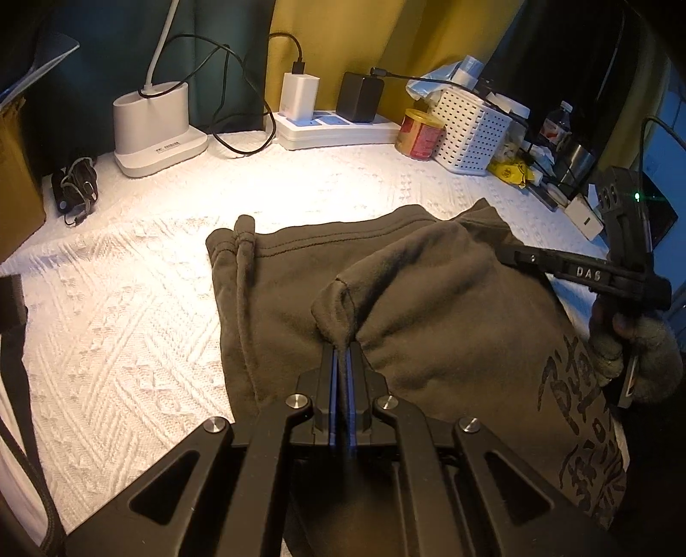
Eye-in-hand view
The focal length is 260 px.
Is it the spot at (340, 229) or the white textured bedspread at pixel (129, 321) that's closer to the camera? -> The white textured bedspread at pixel (129, 321), by the look of it.
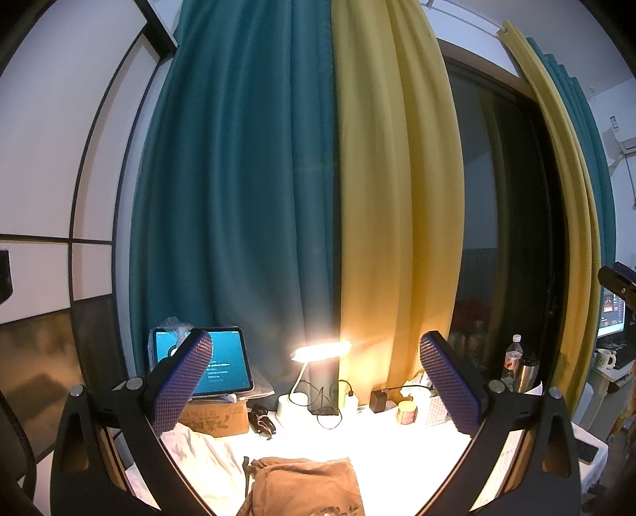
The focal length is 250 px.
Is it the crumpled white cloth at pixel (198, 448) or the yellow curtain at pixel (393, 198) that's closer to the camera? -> The crumpled white cloth, by the look of it.
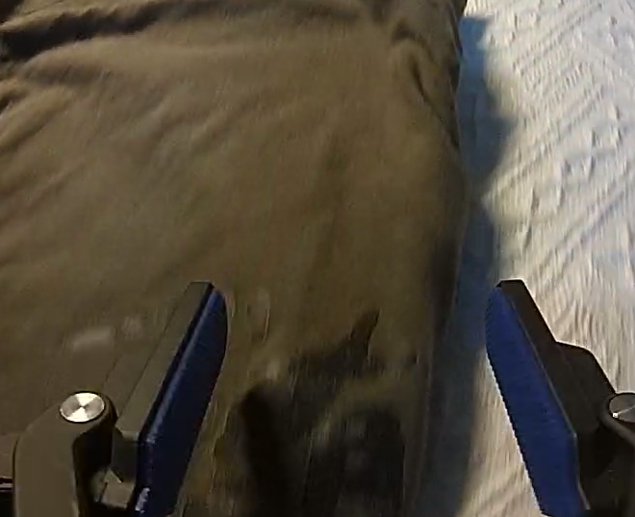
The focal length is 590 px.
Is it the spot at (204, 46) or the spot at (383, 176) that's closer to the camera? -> The spot at (383, 176), by the look of it.
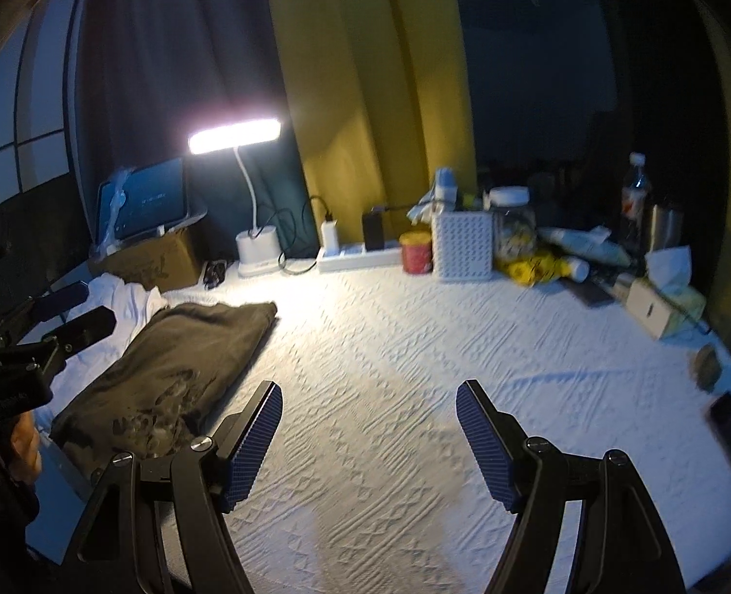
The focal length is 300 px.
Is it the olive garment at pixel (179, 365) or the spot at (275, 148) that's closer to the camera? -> The olive garment at pixel (179, 365), by the look of it.
